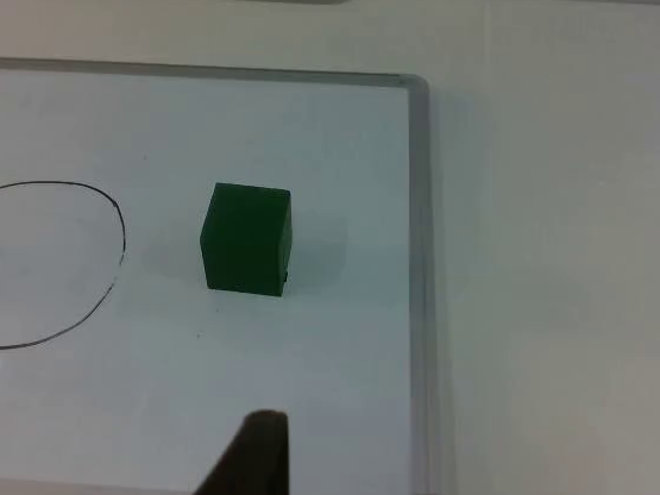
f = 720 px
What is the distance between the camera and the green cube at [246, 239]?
43.5cm

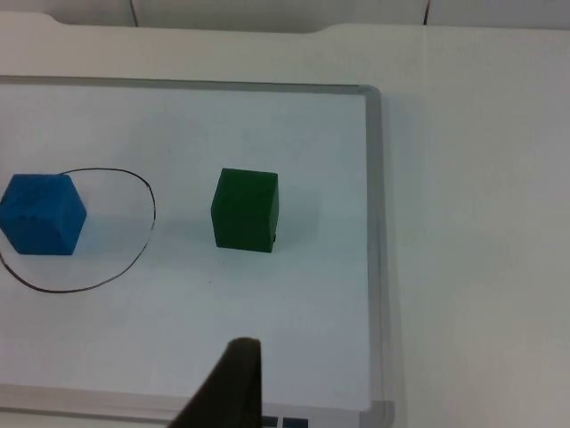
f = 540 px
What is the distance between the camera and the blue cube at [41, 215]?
43.8cm

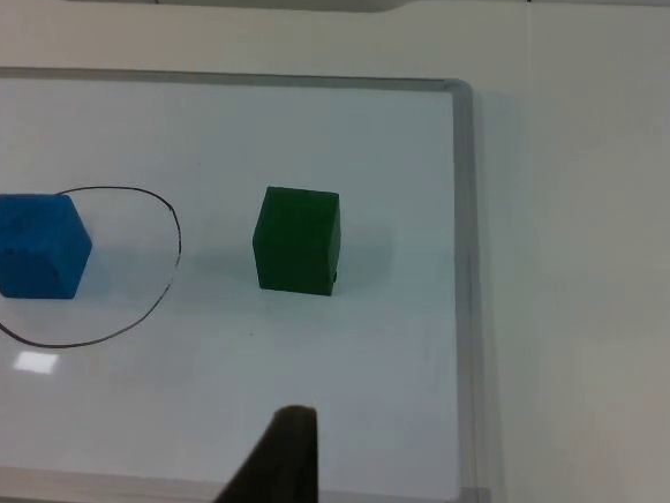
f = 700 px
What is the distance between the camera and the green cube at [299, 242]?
43.7cm

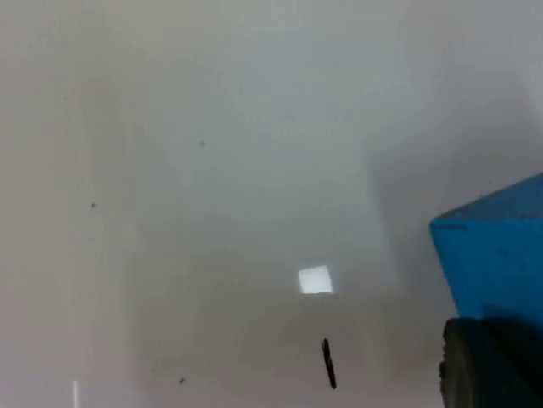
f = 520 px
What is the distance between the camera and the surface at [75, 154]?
12.4cm

